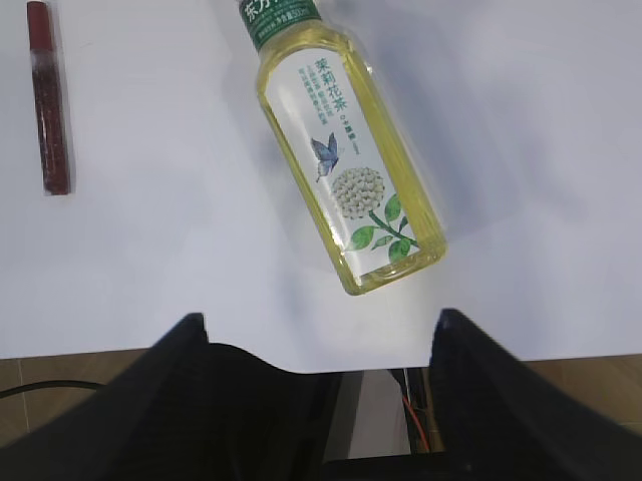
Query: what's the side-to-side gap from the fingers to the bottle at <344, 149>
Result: Roughly 1.6 centimetres right.
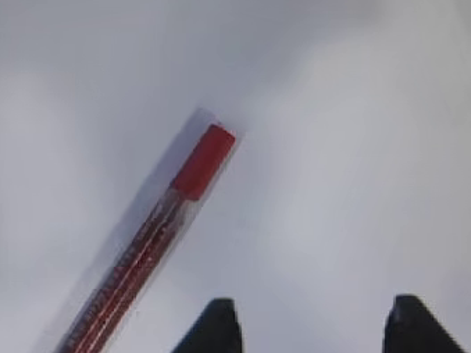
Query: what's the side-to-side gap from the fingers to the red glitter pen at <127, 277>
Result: Roughly 7.3 centimetres left.
